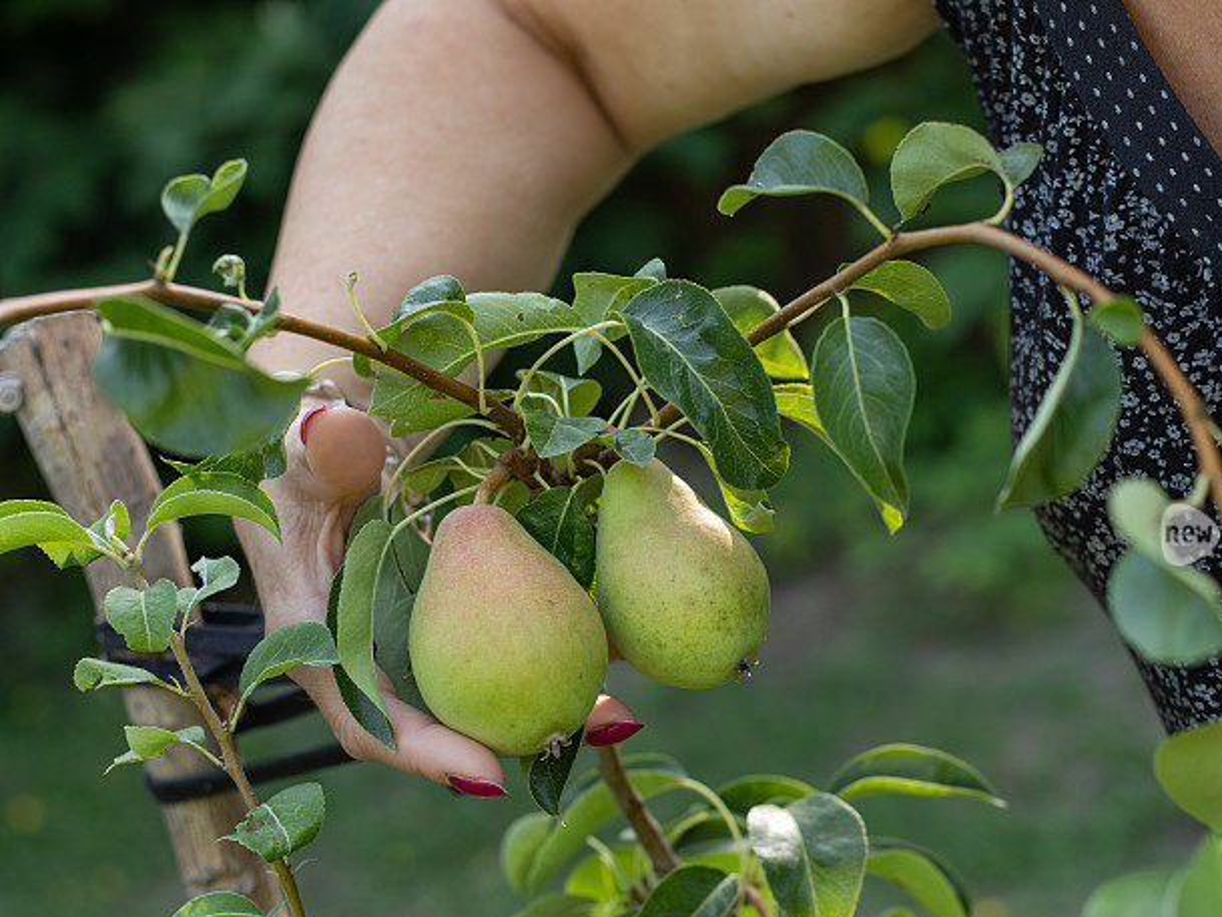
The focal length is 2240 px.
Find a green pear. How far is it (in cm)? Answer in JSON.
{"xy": [504, 637], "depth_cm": 72.0}
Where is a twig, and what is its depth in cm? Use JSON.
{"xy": [1168, 380], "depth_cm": 62.1}
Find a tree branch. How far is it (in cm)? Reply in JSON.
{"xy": [279, 865], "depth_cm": 78.3}
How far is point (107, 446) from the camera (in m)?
0.908
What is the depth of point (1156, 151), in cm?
81.5
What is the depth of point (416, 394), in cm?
73.9
